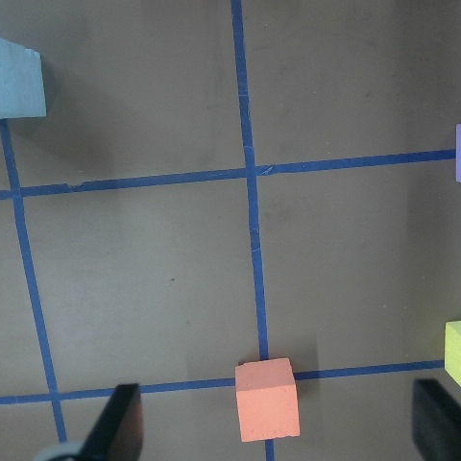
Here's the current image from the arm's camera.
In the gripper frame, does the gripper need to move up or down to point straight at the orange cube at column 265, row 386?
down
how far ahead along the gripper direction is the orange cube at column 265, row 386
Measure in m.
about 0.280 meters
